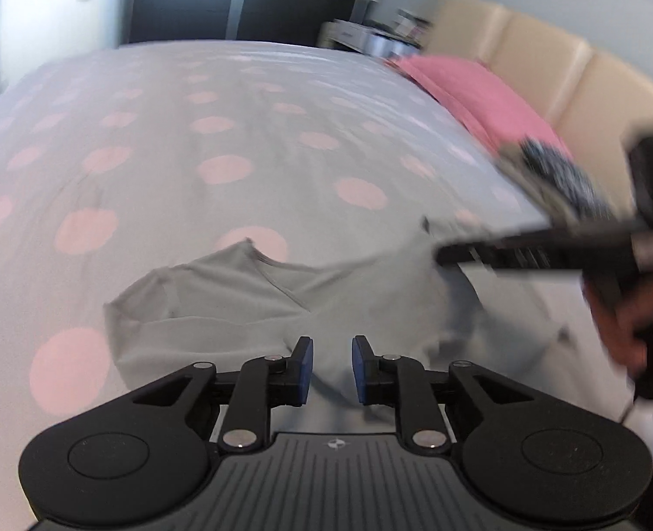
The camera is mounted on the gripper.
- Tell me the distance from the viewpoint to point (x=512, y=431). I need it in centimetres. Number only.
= 5.5
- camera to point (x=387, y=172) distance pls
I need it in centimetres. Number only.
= 48.5
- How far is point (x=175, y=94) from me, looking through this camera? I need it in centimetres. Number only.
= 54.5
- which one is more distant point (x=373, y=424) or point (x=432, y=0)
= point (x=432, y=0)
